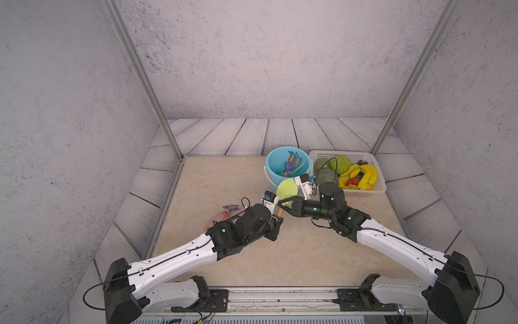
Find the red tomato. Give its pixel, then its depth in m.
(355, 181), 0.992 m
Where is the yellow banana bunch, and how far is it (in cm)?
(370, 176), 97.4 cm
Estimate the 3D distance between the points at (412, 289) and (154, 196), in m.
1.05
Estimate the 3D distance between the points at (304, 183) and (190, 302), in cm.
50.5
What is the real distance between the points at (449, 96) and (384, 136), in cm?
39.3
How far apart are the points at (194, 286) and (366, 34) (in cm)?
109.4
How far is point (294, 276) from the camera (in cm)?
80.2
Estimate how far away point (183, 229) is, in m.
0.95
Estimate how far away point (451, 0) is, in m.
0.71
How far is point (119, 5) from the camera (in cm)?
72.3
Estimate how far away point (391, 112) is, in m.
1.04
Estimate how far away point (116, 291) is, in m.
0.44
